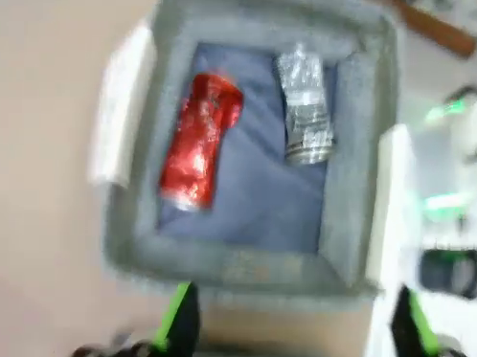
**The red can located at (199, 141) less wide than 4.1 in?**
yes

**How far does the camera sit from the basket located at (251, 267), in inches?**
Roughly 12.4 in.

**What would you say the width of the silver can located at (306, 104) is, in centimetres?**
My estimate is 4.2 cm.

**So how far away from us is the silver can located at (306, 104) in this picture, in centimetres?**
I'd say 32.9 cm.

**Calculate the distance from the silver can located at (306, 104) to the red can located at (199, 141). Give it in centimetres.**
Around 11.2 cm, point to point.

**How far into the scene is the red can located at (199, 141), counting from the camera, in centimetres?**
Looks like 29.2 cm.

